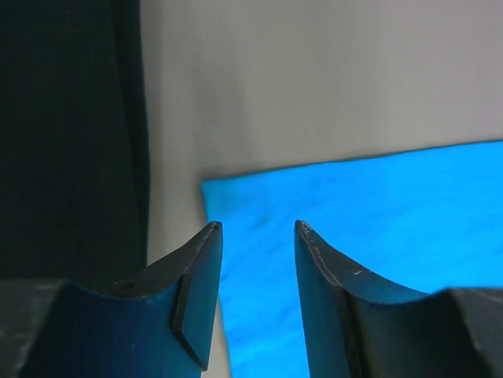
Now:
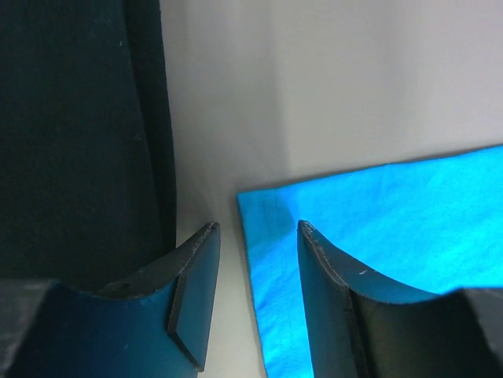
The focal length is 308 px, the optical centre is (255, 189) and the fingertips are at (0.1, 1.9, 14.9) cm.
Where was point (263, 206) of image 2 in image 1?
[223, 193]
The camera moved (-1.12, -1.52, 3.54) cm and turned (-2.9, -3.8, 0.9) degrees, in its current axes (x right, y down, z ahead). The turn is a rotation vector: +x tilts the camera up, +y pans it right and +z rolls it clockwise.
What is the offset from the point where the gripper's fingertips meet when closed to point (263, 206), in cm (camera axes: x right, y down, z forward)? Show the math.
In image 1: (223, 193)
Lens distortion: small
Corrected for the turn = (223, 193) rotated by (2.9, 3.8, -0.9) degrees = (243, 178)
Shift in y = 178 - 206 = -28 px
Pixels from centre = 178 - 189 = -11 px
Depth = (focal length · move down - pixels from centre · move ahead) / shift = (308 · (-1.52) - (-11) · 3.54) / (-28) = (-468.16 - (-38.94)) / (-28) = -429.22 / (-28) = 15.3 cm
Right of the camera = (x - centre x) · depth / focal length = (263 - 255) · 15.3 / 308 = 0.4 cm
Down from the camera = (y - centre y) · depth / focal length = (206 - 189) · 15.3 / 308 = 0.8 cm
From the fingertips = (right, down, depth) - fingertips = (0.4, 0.8, 15.3) - (0.1, 1.9, 14.9) = (0.3, -1.1, 0.4) cm
Would closing now pinch that exact spot? maybe
